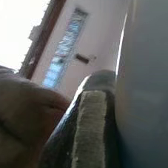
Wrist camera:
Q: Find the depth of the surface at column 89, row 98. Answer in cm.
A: 6.7cm
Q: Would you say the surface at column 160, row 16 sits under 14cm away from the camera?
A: yes
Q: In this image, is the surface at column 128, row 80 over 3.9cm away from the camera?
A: yes
